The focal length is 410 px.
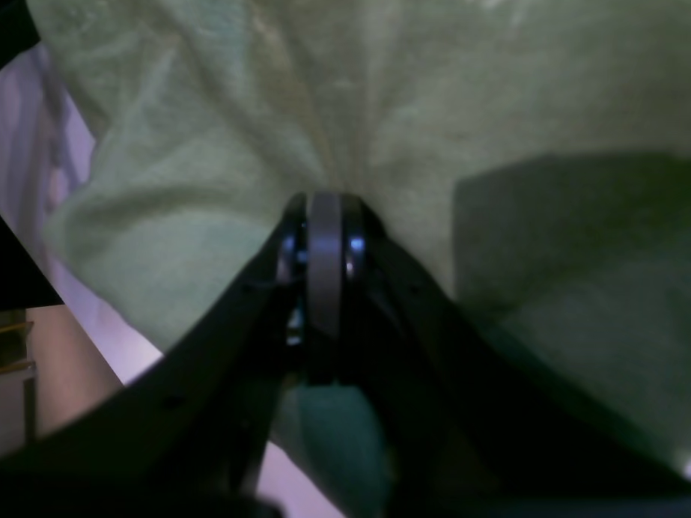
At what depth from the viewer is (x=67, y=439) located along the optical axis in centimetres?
4.8

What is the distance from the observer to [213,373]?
6.1 centimetres

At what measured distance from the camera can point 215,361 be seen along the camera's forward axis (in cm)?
6.4

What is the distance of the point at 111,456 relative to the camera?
47mm

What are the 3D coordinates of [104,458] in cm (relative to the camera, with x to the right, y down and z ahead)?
(-2.8, 2.3, 4.6)

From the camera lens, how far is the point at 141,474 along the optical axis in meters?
0.044

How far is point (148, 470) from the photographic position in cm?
4.5

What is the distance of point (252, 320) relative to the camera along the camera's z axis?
0.242 feet

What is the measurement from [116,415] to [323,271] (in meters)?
0.049

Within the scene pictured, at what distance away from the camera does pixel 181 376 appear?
0.197 ft

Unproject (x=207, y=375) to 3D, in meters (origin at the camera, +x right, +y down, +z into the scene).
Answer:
(-0.021, 0.017, 0.061)
